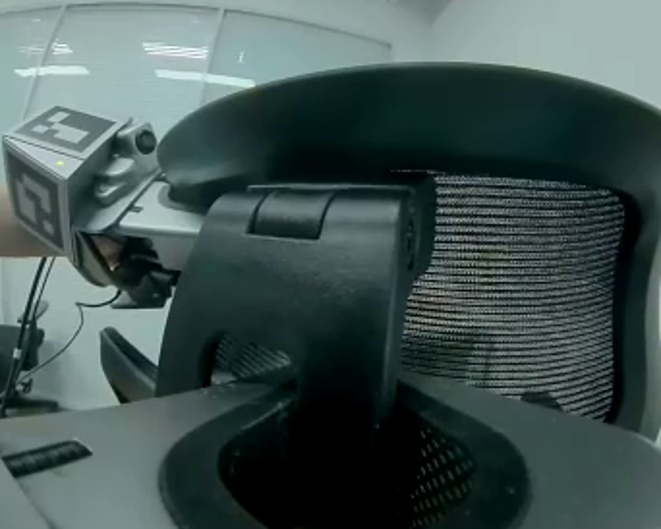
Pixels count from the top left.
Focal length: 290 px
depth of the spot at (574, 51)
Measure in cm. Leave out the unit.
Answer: 61.8
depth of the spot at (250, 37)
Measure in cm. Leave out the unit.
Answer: 131.1
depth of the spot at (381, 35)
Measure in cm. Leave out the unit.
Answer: 145.7
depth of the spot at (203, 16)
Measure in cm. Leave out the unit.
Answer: 123.0
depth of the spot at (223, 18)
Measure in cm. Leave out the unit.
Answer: 125.6
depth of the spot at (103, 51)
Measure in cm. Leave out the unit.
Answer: 114.6
